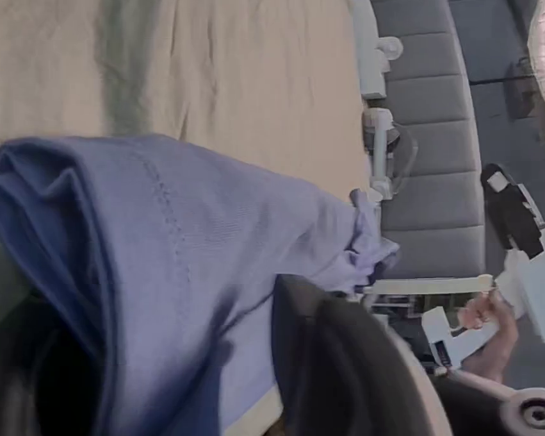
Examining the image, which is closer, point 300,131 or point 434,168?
point 300,131

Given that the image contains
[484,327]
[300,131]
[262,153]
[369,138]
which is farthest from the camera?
[369,138]

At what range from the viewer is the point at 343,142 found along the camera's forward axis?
63.6 centimetres

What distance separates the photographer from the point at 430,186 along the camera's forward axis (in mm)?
1065

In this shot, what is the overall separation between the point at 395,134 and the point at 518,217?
0.637 meters

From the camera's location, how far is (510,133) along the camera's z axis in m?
4.952

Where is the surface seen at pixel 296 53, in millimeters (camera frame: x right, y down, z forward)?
(29, -167, 349)

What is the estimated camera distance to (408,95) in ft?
3.601

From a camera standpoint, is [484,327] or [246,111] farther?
[484,327]

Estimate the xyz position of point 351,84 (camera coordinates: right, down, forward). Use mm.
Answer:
(194, -302, 809)

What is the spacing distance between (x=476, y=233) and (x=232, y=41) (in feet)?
3.426

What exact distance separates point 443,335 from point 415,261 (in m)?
0.667

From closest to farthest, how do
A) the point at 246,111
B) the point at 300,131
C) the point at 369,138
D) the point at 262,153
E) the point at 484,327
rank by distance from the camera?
1. the point at 246,111
2. the point at 262,153
3. the point at 300,131
4. the point at 484,327
5. the point at 369,138

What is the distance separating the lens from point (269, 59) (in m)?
0.274

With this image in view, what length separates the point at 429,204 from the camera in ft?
3.482

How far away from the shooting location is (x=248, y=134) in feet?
0.776

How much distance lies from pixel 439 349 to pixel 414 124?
0.828 m

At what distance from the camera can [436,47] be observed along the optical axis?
1.068m

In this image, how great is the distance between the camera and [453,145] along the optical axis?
1047 mm

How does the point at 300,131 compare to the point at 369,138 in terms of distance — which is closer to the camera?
the point at 300,131

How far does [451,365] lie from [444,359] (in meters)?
0.013

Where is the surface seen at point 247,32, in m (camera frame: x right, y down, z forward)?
(-0.015, -0.129, 0.231)

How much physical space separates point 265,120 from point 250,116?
0.098 ft
